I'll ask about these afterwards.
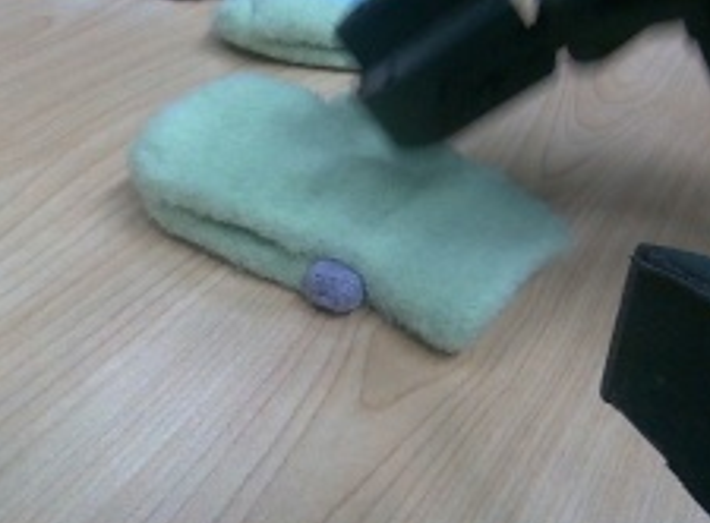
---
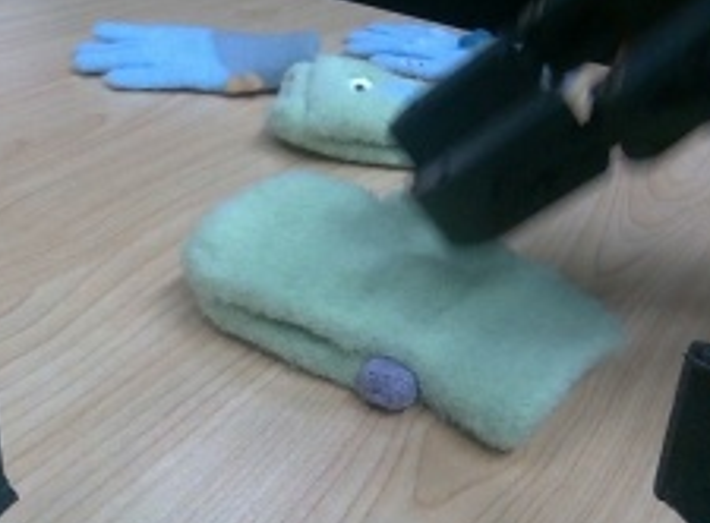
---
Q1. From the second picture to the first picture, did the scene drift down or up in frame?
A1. Up.

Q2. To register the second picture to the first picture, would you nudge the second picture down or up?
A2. Up.

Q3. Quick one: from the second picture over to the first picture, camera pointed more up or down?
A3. Down.

